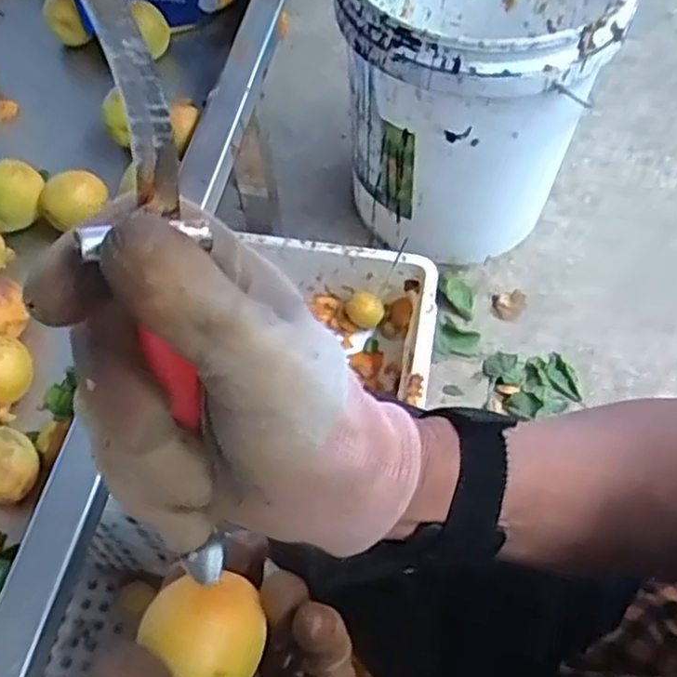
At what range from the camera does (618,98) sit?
1.23m

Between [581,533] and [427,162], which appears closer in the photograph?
[581,533]

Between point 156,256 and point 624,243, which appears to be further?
point 624,243

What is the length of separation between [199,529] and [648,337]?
2.818ft

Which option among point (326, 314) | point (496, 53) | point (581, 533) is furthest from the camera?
point (326, 314)

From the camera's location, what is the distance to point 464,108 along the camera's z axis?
0.75 meters

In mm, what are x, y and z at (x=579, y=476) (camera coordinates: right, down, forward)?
(89, 52, 261)

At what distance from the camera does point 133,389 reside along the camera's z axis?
197mm

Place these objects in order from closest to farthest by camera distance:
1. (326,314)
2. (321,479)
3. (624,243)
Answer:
(321,479), (326,314), (624,243)

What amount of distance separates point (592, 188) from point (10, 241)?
886 mm

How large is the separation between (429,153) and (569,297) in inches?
11.97

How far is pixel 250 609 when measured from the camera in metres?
0.25

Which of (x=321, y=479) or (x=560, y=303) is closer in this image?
(x=321, y=479)

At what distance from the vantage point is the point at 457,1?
38.52 inches

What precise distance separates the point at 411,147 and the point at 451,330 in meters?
0.24

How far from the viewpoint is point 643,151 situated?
1173 mm

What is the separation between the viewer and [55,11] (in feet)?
1.92

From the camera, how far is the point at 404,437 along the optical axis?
0.746 feet

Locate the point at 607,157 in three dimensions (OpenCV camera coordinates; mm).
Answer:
(429, -285, 1161)

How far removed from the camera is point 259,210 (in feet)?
3.11

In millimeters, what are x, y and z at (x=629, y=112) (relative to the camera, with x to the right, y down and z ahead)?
(485, -375, 1222)

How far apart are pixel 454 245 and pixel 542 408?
0.853 feet

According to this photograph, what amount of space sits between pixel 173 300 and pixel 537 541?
0.17 metres
